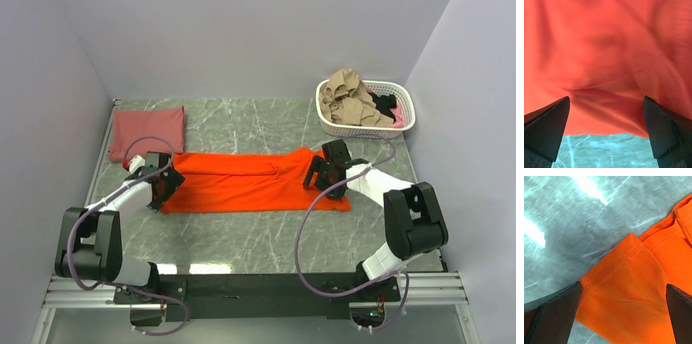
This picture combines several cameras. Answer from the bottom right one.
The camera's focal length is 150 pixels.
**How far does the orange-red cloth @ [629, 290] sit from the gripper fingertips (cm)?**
1.8

